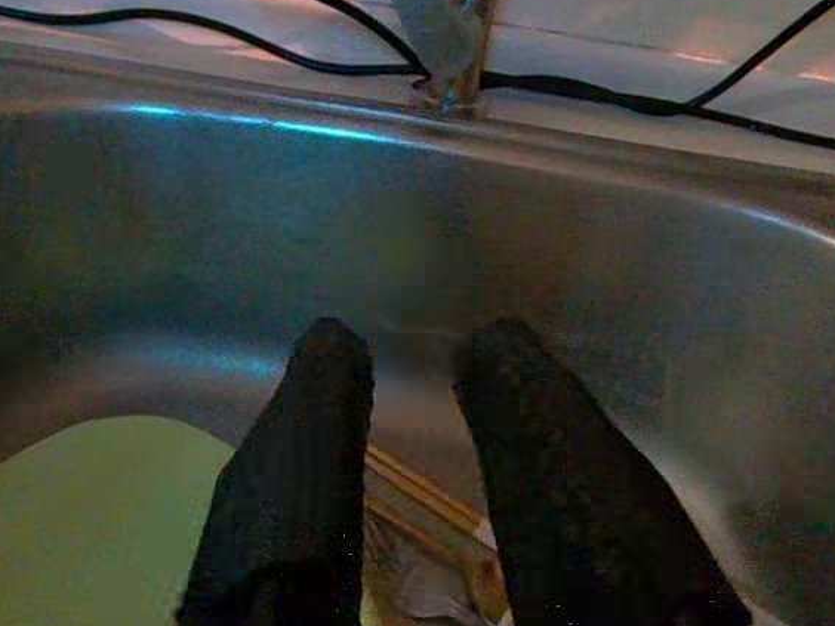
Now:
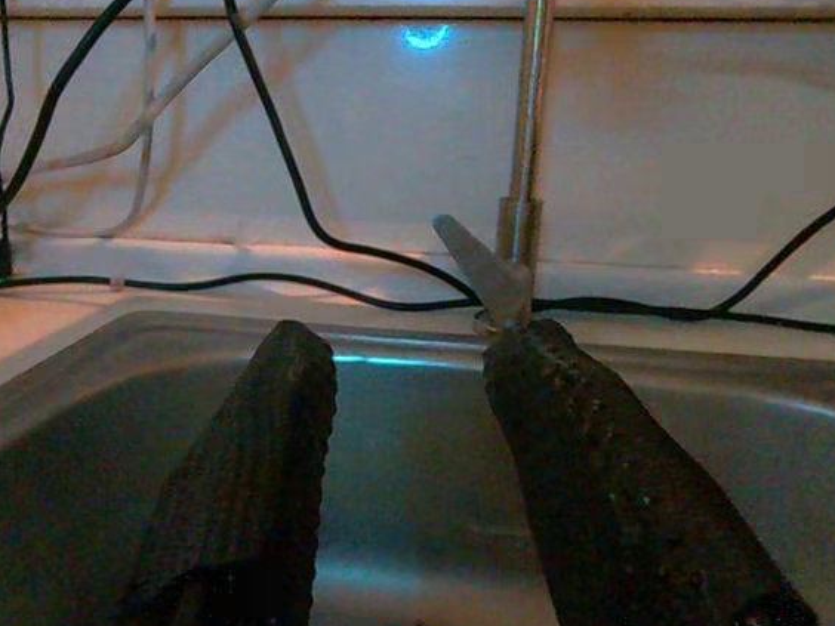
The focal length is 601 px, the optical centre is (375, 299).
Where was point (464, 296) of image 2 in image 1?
[404, 61]
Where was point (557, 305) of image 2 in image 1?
[509, 82]
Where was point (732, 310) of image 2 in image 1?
[707, 106]
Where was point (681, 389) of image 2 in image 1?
[637, 186]
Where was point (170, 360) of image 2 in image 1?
[24, 101]
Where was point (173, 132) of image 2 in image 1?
out of view
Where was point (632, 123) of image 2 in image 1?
out of view
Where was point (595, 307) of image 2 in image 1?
[555, 89]
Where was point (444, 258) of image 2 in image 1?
[386, 10]
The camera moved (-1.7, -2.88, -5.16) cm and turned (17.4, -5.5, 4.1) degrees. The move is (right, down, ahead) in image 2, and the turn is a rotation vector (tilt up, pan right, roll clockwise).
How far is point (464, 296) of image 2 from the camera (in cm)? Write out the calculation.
Match in image 1: (404, 61)
Lens distortion: small
Without the rotation = (404, 61) rotated by (-17.4, 5.5, -4.1) degrees = (449, 250)
Disparity in y = 250 - 296 = -46 px
Pixels from centre = 250 - 299 = -49 px
Depth = (focal length * move down - pixels from centre * move ahead) / disparity = (601 * (-2.88) - (-49) * (-5.16)) / (-46) = (-1730.88 - 252.84) / (-46) = -1983.72 / (-46) = 43.1 cm
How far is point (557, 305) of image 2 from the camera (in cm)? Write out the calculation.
Match in image 1: (509, 82)
Lens distortion: small
Without the rotation = (509, 82) rotated by (-17.4, 5.5, -4.1) degrees = (552, 260)
Disparity in y = 260 - 305 = -45 px
Pixels from centre = 260 - 299 = -39 px
Depth = (focal length * move down - pixels from centre * move ahead) / disparity = (601 * (-2.88) - (-39) * (-5.16)) / (-45) = (-1730.88 - 201.24) / (-45) = -1932.12 / (-45) = 42.9 cm
